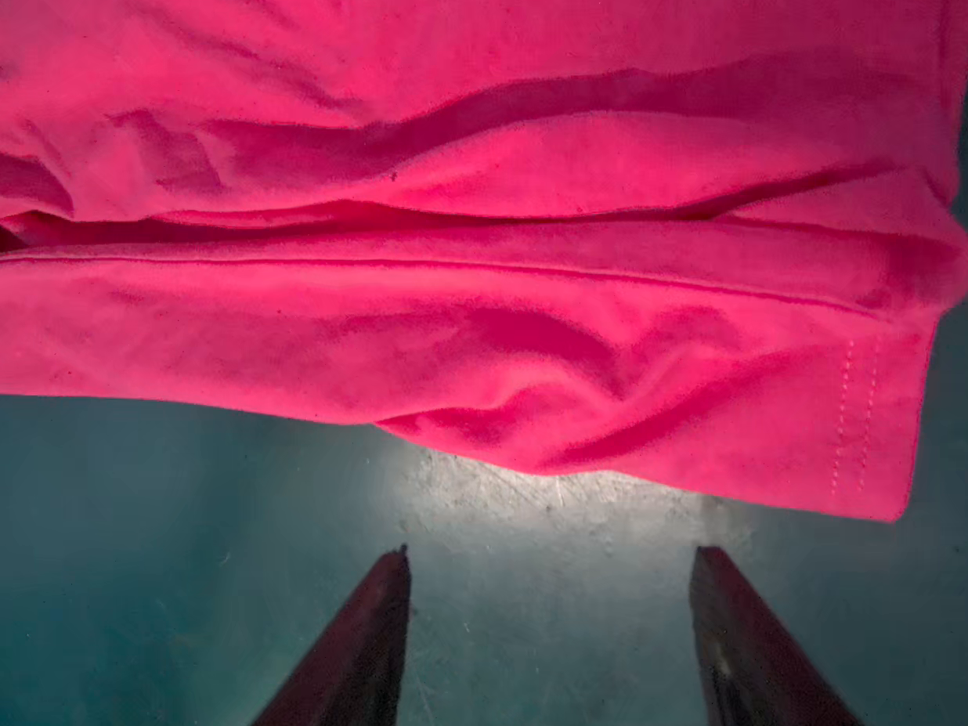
[request] What's the distance to the cloth located at [473, 149] from the camera position?
a: 32 cm b: 16 cm c: 8 cm d: 4 cm
[reply] b
[request] To center the cloth located at [473, 149] on the gripper's axis, what sideways and vertical motion is required?
a: left: 2 cm, up: 5 cm b: left: 2 cm, down: 5 cm
[reply] a
